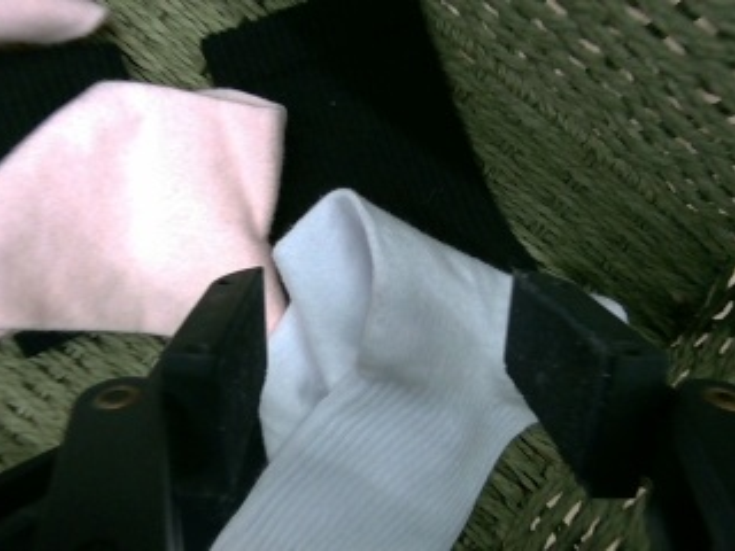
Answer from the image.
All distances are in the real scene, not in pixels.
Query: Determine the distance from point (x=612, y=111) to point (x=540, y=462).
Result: 11.9 centimetres
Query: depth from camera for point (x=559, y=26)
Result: 13.7 centimetres
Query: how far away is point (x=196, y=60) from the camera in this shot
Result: 17.0 centimetres
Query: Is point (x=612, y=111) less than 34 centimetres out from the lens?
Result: yes
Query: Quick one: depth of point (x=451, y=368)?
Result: 14.0 centimetres
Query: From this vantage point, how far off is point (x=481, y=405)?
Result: 15.3 centimetres
